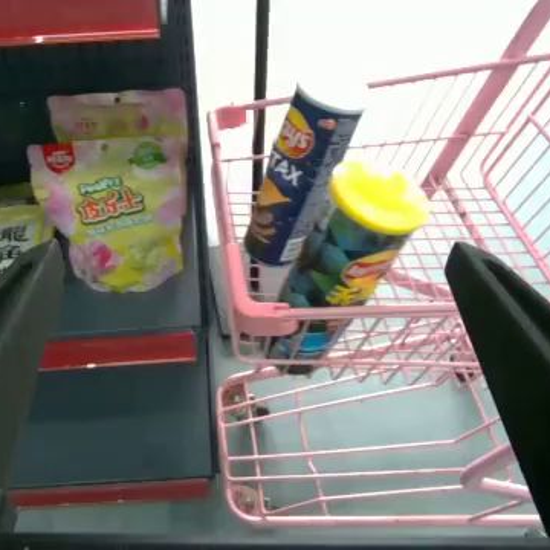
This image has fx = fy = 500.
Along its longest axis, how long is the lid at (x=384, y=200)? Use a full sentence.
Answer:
In real life, the lid at (x=384, y=200) is about 2.6 in long.
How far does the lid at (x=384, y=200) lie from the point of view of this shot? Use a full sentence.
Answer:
The depth of the lid at (x=384, y=200) is 12.5 in.
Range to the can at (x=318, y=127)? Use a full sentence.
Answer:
From where the picture was taken, the can at (x=318, y=127) is about 16.7 in away.
